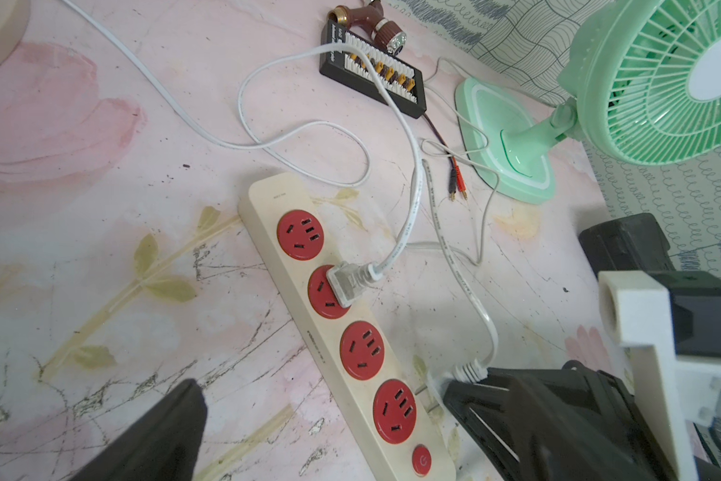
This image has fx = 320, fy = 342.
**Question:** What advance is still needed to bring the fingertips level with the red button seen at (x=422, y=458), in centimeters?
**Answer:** 6.5

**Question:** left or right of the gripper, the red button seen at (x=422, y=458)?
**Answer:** right

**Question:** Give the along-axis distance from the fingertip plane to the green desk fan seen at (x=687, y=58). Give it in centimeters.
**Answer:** 26.3

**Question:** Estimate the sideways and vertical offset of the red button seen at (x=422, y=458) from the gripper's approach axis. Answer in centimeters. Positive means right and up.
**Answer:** 4.5, -15.6

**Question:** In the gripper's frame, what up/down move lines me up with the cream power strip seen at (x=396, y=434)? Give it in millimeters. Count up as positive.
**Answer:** -137

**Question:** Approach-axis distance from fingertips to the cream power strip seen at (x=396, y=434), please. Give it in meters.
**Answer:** 0.070

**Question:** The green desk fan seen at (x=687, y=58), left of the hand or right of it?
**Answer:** right

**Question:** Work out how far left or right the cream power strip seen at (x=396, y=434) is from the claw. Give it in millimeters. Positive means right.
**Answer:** 27

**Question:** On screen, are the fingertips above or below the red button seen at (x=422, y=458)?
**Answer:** above

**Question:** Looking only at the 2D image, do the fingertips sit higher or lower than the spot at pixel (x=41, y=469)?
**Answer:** higher

